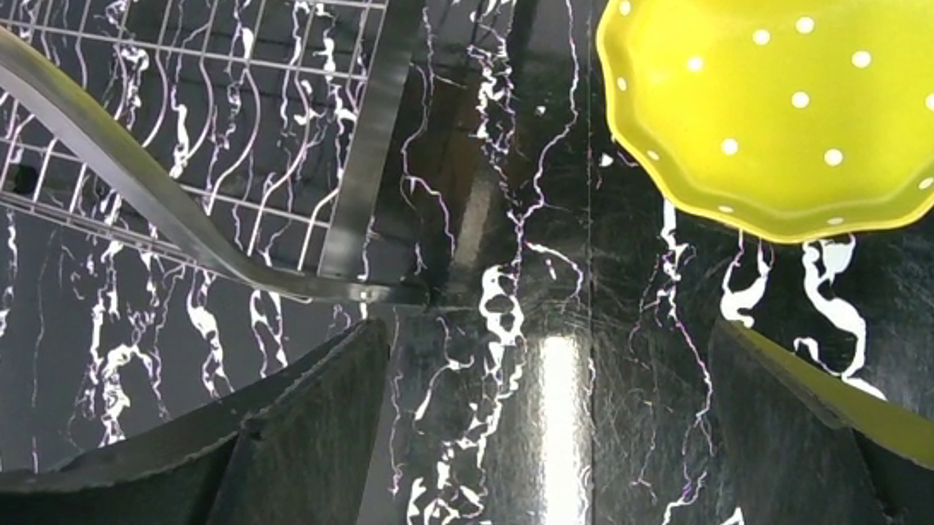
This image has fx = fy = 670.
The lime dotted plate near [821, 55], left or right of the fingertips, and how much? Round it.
13 cm to the right
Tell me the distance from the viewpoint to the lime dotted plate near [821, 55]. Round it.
32 cm
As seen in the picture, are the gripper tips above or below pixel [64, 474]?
above
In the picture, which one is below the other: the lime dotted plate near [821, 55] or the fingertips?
the fingertips
